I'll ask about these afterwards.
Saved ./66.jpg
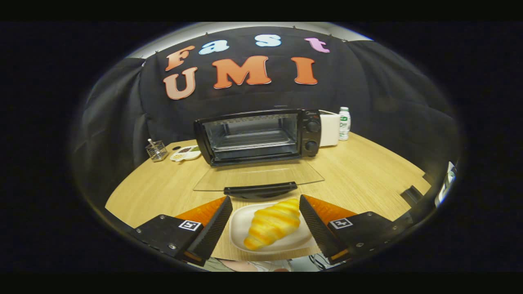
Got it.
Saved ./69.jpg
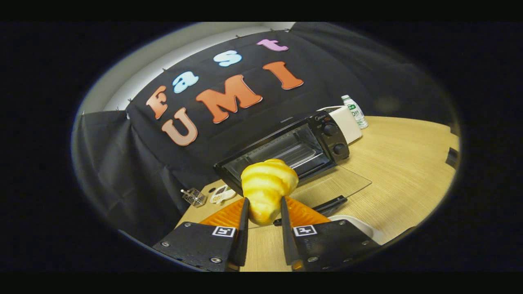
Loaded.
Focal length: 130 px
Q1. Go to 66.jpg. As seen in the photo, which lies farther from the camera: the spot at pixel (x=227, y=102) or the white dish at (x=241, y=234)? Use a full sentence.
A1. Between the spot at pixel (x=227, y=102) and the white dish at (x=241, y=234), the greater distance from the camera belongs to the spot at pixel (x=227, y=102).

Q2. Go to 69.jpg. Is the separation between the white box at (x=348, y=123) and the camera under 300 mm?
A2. No

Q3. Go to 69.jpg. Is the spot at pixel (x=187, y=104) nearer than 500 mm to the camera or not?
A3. No

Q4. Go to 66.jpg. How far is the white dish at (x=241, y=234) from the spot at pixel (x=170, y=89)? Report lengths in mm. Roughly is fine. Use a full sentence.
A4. The actual distance between the white dish at (x=241, y=234) and the spot at pixel (x=170, y=89) is close to 1169 mm.

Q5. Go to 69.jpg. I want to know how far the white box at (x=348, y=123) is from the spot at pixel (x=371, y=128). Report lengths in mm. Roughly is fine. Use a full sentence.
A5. The straight-line distance between the white box at (x=348, y=123) and the spot at pixel (x=371, y=128) is 155 mm.

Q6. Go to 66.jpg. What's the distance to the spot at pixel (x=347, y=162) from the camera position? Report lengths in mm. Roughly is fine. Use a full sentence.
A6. The z-distance from the camera to the spot at pixel (x=347, y=162) is 376 mm.

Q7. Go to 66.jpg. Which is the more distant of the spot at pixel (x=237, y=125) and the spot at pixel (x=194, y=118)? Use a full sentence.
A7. Of the spot at pixel (x=237, y=125) and the spot at pixel (x=194, y=118), the one farther from the camera is the spot at pixel (x=194, y=118).

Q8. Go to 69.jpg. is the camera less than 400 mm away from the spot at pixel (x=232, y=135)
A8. No

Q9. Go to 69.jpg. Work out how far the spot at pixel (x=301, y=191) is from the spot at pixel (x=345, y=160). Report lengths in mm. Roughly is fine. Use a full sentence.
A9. distance from the spot at pixel (x=301, y=191) to the spot at pixel (x=345, y=160) is roughly 187 mm

